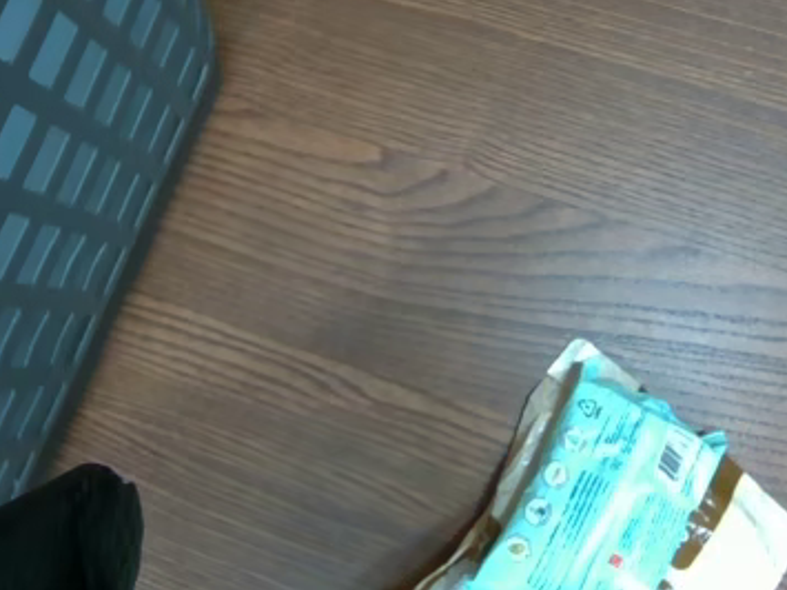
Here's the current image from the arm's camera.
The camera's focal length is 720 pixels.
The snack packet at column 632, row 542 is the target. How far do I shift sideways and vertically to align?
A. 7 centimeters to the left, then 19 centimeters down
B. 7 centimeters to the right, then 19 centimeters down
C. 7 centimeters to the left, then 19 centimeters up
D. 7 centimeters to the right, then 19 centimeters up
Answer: B
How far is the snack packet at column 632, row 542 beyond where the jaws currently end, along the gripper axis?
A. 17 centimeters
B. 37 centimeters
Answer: A
